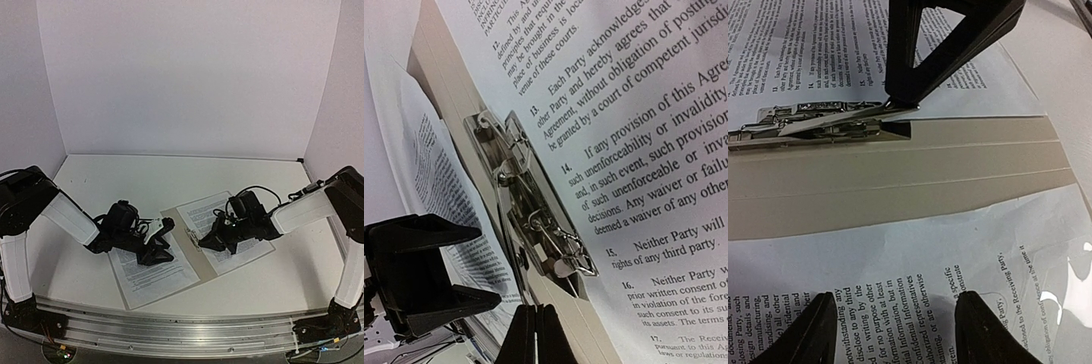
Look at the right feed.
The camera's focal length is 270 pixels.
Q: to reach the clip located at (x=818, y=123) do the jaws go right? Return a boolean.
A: False
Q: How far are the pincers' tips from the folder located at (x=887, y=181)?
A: Right now, the folder located at (x=887, y=181) is 6 centimeters from the gripper tips.
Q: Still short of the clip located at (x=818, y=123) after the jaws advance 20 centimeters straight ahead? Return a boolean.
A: False
